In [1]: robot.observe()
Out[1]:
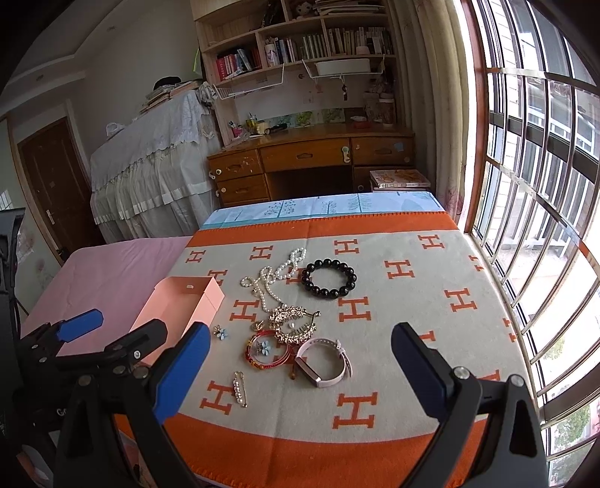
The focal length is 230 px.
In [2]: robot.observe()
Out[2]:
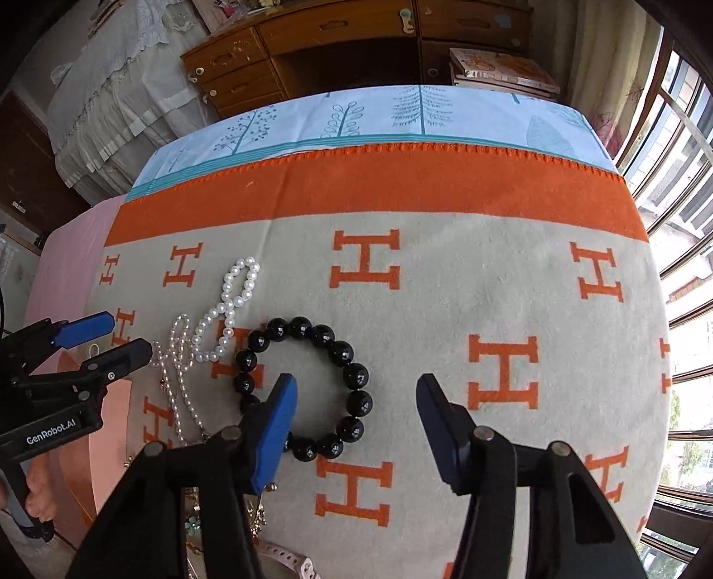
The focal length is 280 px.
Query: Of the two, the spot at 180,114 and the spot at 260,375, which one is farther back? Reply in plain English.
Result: In this photo, of the spot at 180,114 and the spot at 260,375, the more distant one is the spot at 180,114.
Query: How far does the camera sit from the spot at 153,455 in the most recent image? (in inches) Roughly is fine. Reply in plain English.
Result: Measured from the camera, the spot at 153,455 in the most recent image is 2 inches away.
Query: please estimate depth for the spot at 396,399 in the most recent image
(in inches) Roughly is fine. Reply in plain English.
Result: The distance between the camera and the spot at 396,399 in the most recent image comes out to 6 inches.
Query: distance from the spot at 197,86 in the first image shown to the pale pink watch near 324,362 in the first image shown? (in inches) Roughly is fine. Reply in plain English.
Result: The spot at 197,86 in the first image shown and the pale pink watch near 324,362 in the first image shown sit about 65 inches from each other.
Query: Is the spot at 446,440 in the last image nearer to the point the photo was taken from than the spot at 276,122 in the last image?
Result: yes
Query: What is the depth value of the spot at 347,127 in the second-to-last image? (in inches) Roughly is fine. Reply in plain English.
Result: The camera depth at the spot at 347,127 in the second-to-last image is 46 inches.
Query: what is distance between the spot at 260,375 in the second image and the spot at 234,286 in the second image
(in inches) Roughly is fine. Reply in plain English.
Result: A straight line from the spot at 260,375 in the second image to the spot at 234,286 in the second image would be 3 inches long.
